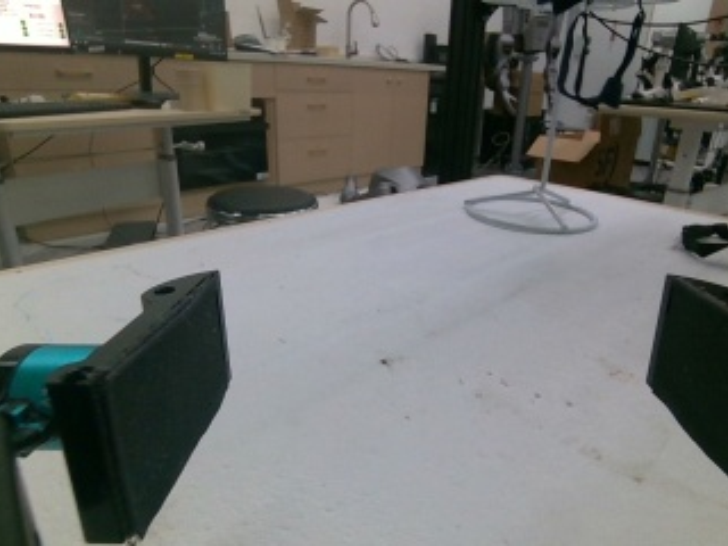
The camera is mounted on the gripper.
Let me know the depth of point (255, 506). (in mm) 166 mm
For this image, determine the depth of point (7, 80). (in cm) 203.3 cm
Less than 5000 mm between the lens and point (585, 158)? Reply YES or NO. YES
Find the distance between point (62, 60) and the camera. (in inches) 83.6 in
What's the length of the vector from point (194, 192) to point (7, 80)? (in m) 0.937 m
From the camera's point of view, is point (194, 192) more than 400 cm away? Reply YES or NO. NO
